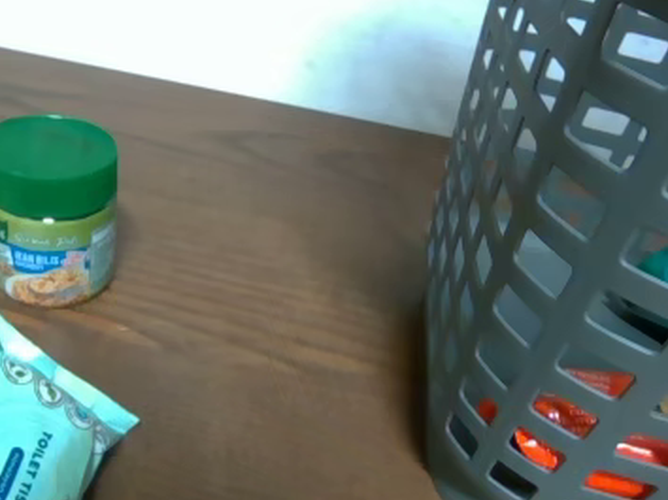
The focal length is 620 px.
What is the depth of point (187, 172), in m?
0.473
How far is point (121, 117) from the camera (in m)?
0.522
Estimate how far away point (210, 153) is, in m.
0.504
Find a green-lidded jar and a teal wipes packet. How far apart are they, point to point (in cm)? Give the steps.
Green-lidded jar: pixel (48, 153), depth ≈ 29.7 cm
Teal wipes packet: pixel (38, 425), depth ≈ 22.4 cm
Gap in the image plane ≈ 11.5 cm
Depth gap = 29.7 - 22.4 = 7.3 cm
Total distance = √(gap in the image plane² + depth gap²) = √(11.5² + 7.3²) = 13.6 cm
